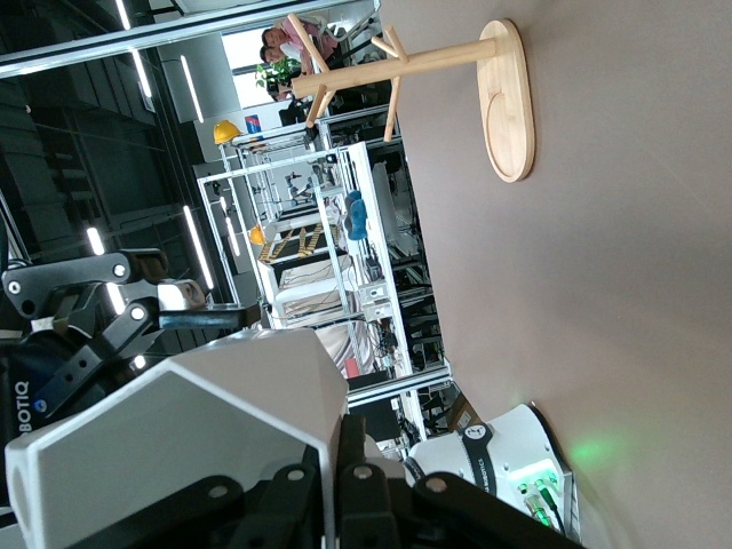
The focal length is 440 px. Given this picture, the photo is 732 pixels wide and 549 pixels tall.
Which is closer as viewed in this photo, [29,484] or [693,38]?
[29,484]

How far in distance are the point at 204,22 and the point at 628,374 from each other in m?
1.272

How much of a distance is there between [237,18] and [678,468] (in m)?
1.349

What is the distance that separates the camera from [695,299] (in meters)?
0.385

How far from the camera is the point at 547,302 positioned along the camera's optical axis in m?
0.670

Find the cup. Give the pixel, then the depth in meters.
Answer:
(189, 440), 0.169 meters

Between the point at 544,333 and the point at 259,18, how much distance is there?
110.5cm

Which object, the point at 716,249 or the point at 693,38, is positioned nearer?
the point at 693,38

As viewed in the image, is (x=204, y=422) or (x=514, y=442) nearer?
(x=204, y=422)

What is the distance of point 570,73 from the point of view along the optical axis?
484 mm

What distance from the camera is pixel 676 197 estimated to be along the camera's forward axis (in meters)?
0.380

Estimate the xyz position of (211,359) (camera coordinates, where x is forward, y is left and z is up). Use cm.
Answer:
(14.8, 5.3, -2.8)

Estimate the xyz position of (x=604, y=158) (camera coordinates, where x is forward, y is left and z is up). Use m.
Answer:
(0.461, -0.247, 0.124)

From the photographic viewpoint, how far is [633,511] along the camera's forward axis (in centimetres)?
56.8

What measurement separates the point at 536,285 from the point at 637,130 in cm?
32.3

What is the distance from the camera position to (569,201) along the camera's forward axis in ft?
1.788

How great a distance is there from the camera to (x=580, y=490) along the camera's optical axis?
708mm

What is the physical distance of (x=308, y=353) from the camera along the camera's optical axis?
0.576 ft
